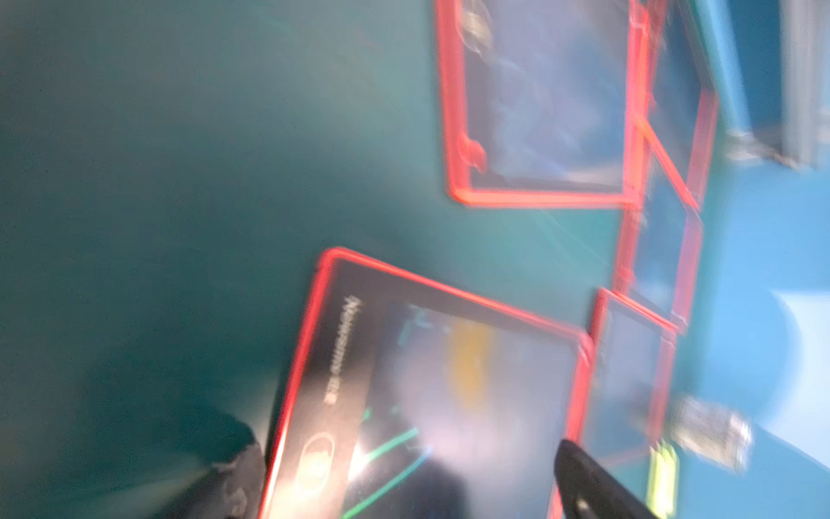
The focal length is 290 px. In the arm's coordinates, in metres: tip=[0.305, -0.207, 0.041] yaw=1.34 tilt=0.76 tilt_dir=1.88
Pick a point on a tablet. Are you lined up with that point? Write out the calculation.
Tablet: pixel (436, 392)
Spot straight below the gripper: (372, 410)
Offset right in the image ≈ 0.035 m
Offset up in the image ≈ -0.003 m
Image right, in the arm's axes = (cos(yaw), sin(yaw)) = (cos(1.34), sin(1.34)) = (0.229, 0.973)
Image up, in the arm's axes = (-sin(yaw), cos(yaw)) = (-0.973, 0.229)
Move = offset right × image right + offset up × image up = 0.035 × (0.229, 0.973) + (-0.003) × (-0.973, 0.229) = (0.011, 0.033) m
New position = tip + move = (0.305, -0.207) + (0.011, 0.033) = (0.316, -0.174) m
Distance to move = √(0.011² + 0.033²) = 0.035 m
Lined up (within 0.02 m)? 0.035 ≥ 0.02, so no
